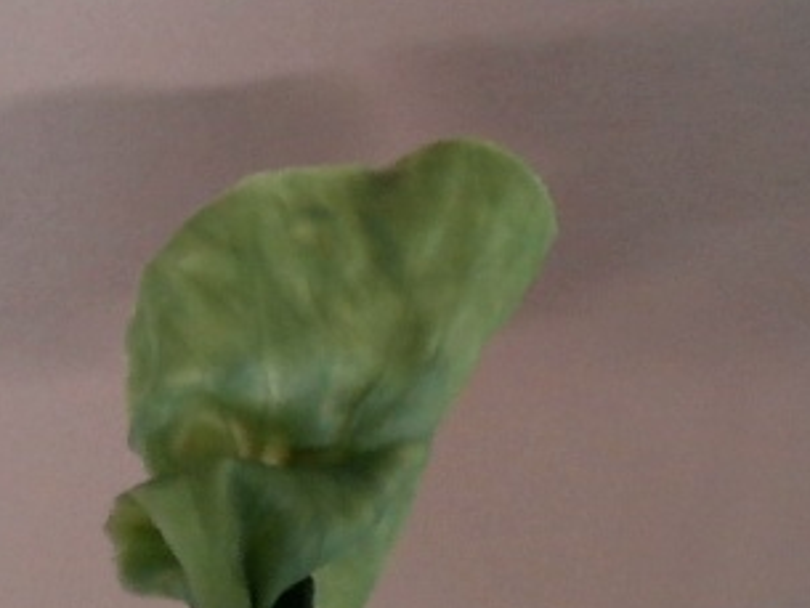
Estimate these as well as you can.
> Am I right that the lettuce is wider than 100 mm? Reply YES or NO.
NO.
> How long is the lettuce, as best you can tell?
At its longest, the lettuce measures roughly 79 mm.
